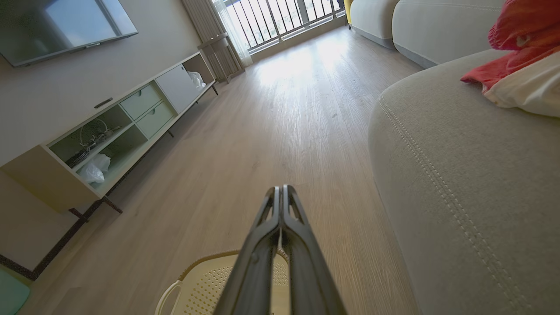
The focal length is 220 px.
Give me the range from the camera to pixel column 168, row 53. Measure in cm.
approximately 245.0cm
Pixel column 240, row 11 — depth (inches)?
approximately 125.6in
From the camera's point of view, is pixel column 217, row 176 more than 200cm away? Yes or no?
no
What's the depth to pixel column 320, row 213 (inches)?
approximately 27.1in
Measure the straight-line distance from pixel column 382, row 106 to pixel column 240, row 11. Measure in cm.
approximately 354.9cm
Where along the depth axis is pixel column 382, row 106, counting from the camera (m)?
approximately 0.421m
